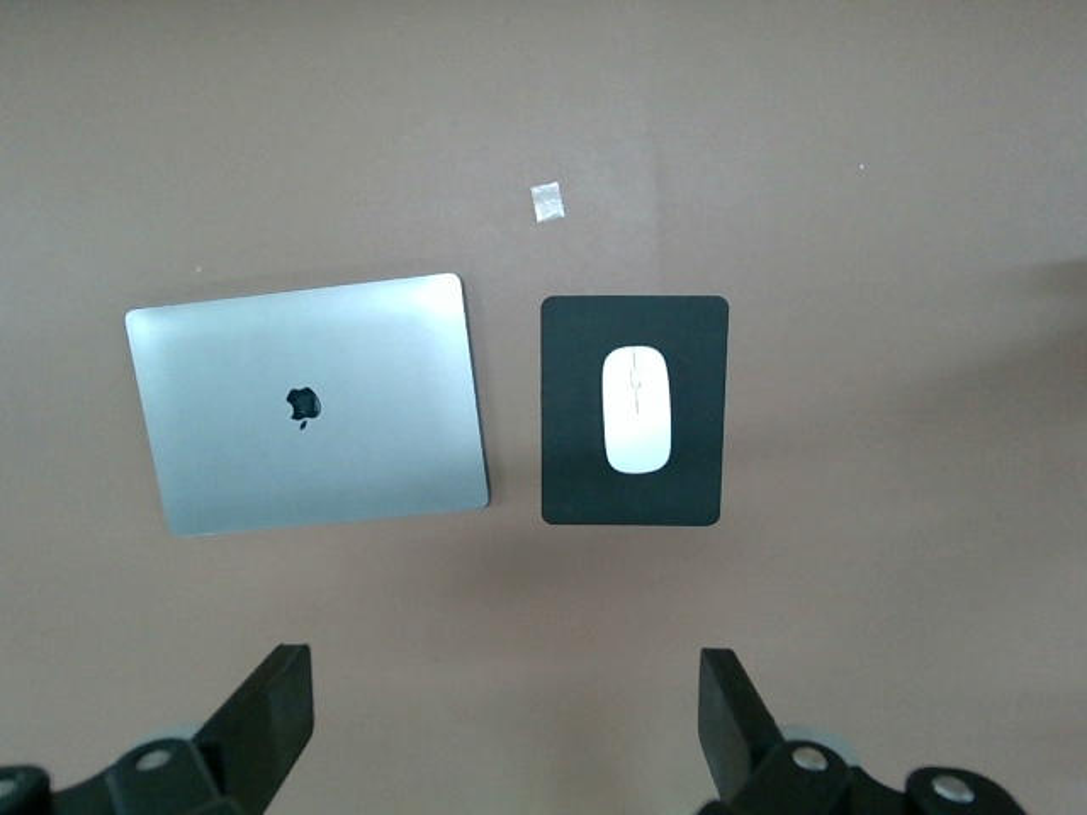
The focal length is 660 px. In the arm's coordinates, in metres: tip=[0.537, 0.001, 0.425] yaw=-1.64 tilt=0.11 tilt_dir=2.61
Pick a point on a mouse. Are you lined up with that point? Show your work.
Mouse: pixel (636, 391)
Going straight down, the gripper lands at: (560, 394)
Gap right in the image ≈ 0.067 m
Gap up in the image ≈ 0.002 m
Image right, in the arm's axes = (cos(yaw), sin(yaw)) = (cos(-1.64), sin(-1.64)) = (-0.069, -0.998)
Image up, in the arm's axes = (-sin(yaw), cos(yaw)) = (0.998, -0.069)
Move = gap right · image right + gap up · image up = 0.067 · (-0.069, -0.998) + 0.002 · (0.998, -0.069) = (-0.003, -0.067) m
Target = tip + move = (0.537, 0.001) + (-0.003, -0.067) = (0.534, -0.066) m
Distance to move = √((-0.003)² + (-0.067)²) = 0.067 m
Lined up (within 0.02 m)? 0.067 ≥ 0.02, so no
